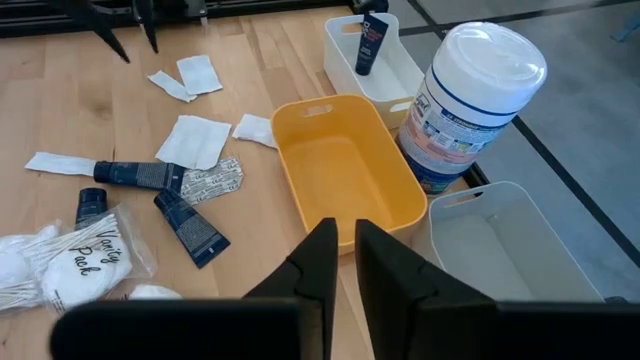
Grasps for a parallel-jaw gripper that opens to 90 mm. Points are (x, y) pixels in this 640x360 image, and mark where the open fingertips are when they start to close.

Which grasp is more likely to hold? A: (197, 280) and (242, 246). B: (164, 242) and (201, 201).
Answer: B

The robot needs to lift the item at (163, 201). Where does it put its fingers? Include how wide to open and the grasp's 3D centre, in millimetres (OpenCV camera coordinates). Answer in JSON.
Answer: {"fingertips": [[166, 239], [203, 208]], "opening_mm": 56, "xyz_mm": [-164, 56, 401]}

